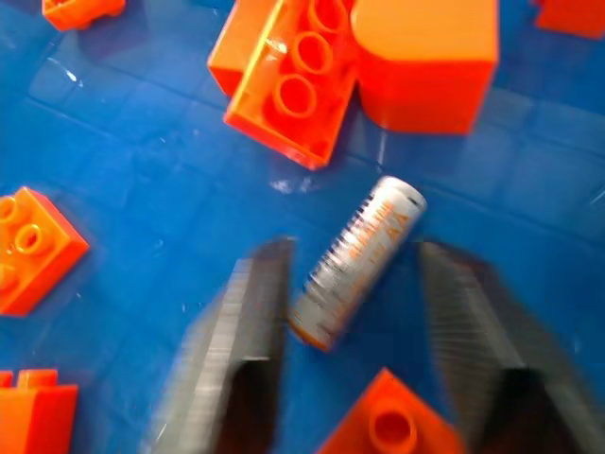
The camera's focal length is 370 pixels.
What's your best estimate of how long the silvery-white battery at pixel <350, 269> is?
5.2 centimetres
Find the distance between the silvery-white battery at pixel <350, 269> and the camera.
10.2 centimetres
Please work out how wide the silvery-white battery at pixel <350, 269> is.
1.6 centimetres
